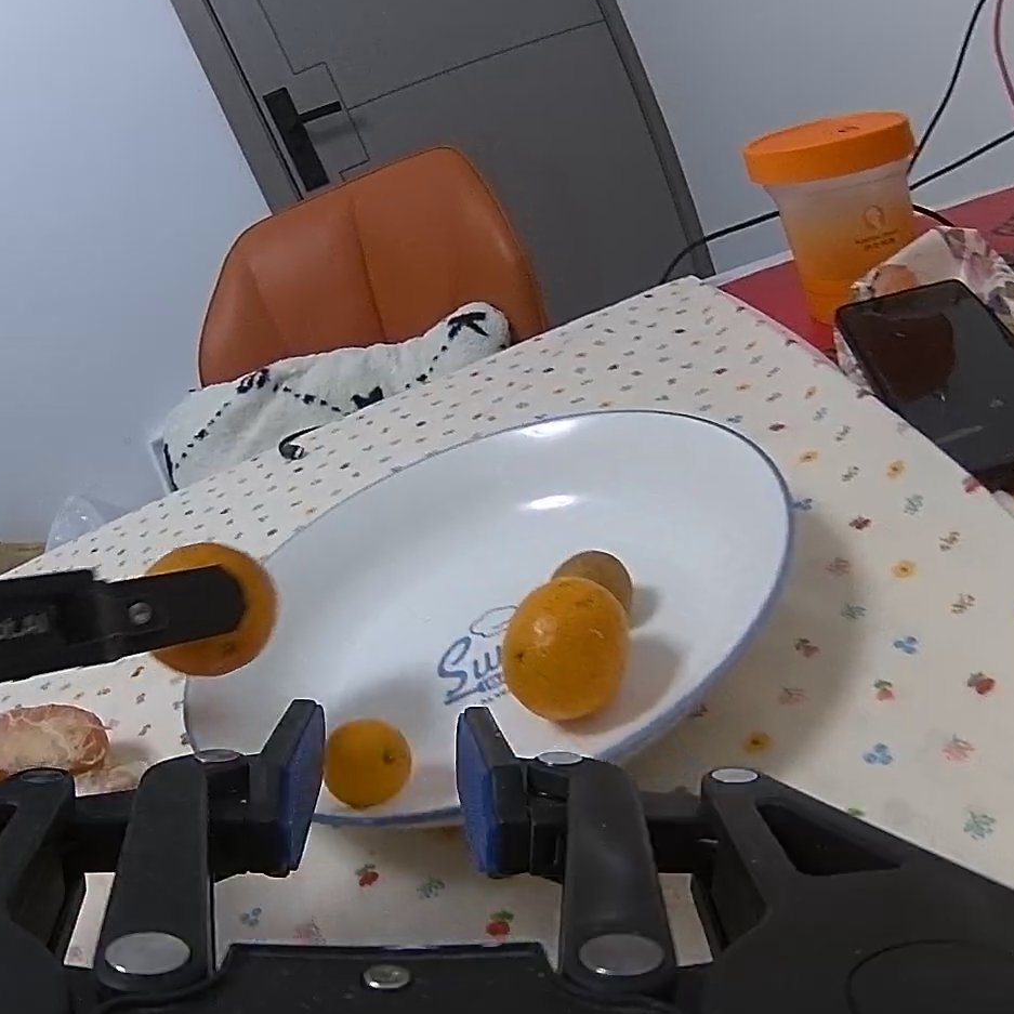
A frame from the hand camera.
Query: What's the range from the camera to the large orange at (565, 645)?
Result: 20.9 cm
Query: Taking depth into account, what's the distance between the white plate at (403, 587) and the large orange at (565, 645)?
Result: 12.6 cm
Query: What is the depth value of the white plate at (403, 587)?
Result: 32.8 cm
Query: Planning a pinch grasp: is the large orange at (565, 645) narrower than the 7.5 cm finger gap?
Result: yep
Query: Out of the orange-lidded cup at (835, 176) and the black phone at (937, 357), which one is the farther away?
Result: the orange-lidded cup
